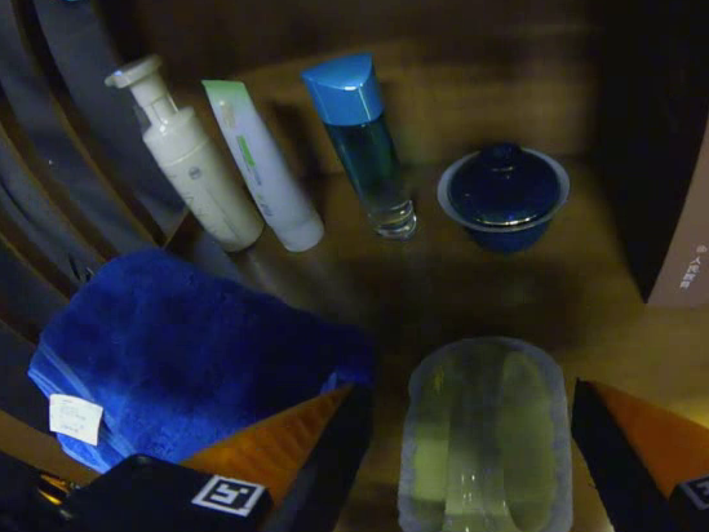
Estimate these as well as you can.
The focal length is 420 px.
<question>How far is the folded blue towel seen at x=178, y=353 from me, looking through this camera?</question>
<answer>about 0.20 m</answer>
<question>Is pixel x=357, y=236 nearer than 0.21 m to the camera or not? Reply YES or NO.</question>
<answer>NO</answer>
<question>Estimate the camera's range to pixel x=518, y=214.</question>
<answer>about 0.21 m</answer>
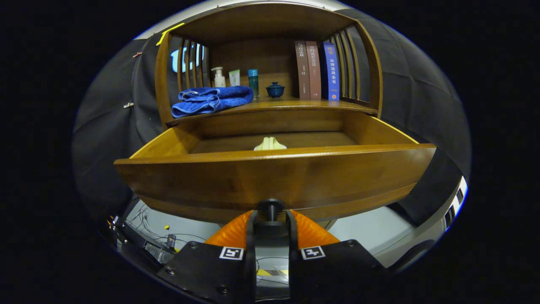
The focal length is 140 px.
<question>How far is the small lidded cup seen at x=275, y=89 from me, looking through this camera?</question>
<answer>about 0.43 m</answer>
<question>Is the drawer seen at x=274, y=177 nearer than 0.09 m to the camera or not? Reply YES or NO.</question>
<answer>NO</answer>
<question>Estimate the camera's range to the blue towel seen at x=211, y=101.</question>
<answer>about 0.26 m</answer>
